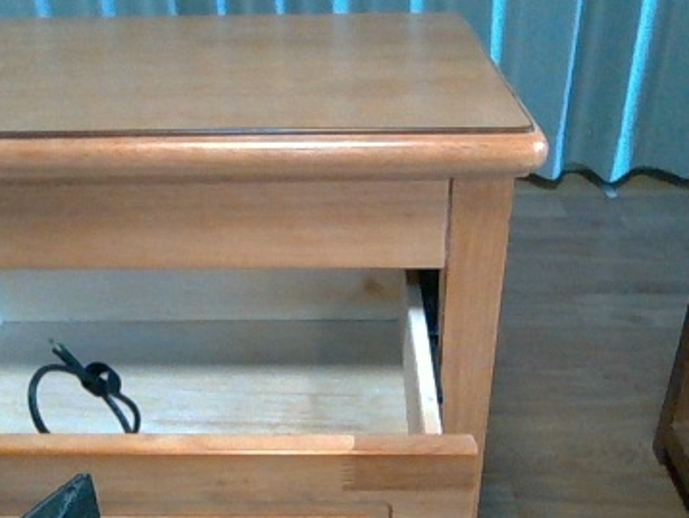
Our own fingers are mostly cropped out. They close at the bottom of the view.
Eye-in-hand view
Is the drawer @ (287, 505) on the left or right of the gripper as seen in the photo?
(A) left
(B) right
(A) left
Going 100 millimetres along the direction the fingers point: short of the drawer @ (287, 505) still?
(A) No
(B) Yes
(B) Yes
